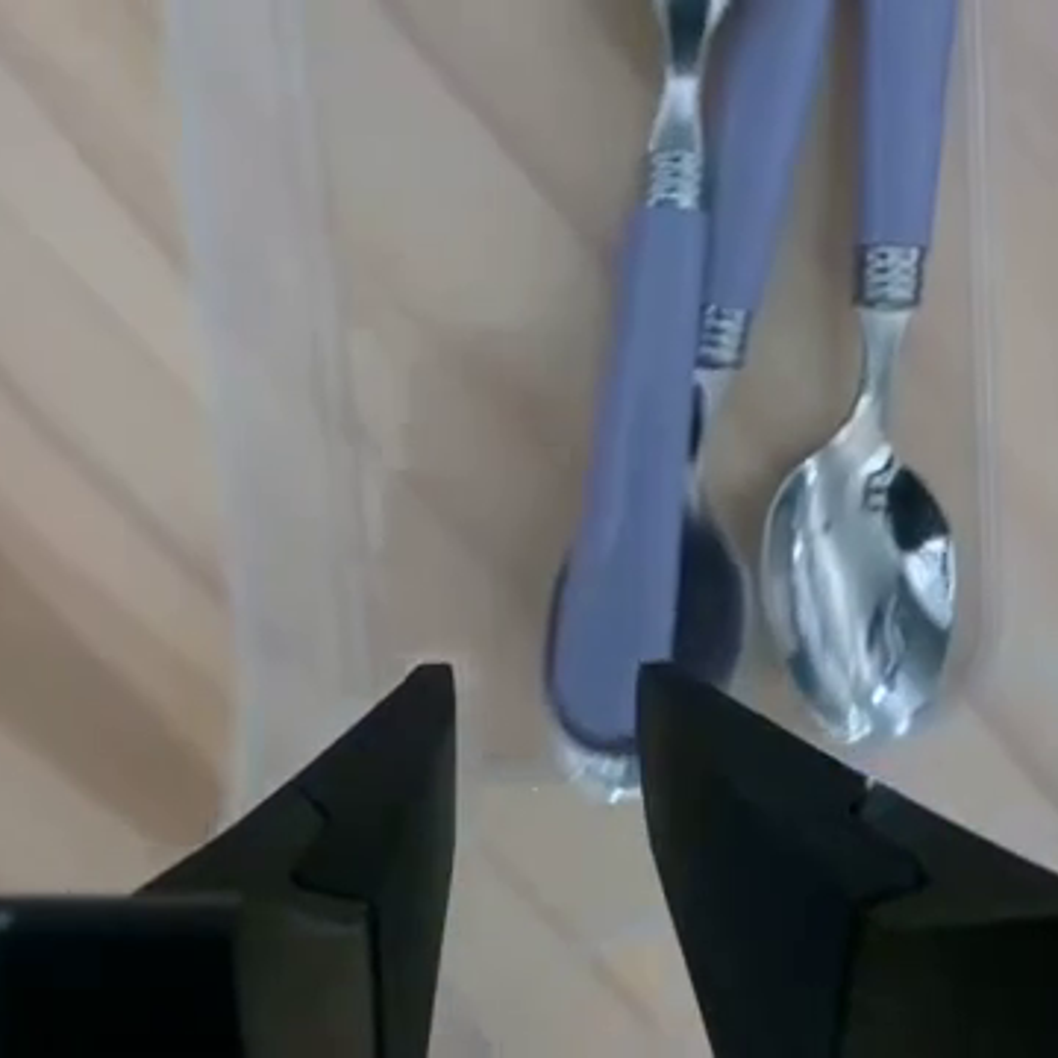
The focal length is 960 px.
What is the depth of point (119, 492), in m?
0.18
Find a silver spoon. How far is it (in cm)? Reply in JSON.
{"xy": [859, 539], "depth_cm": 17.7}
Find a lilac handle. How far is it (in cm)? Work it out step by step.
Location: (615, 603)
Edges: (597, 748), (665, 209)
Size in pixels = √((665 - 597)² + (748 - 209)²) = 543 px
True size ≈ 9.4 cm
Depth = focal length × true size / size in pixels = 960 × 9.4 / 543 = 16.6 cm
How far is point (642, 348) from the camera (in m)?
0.17
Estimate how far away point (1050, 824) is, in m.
0.19
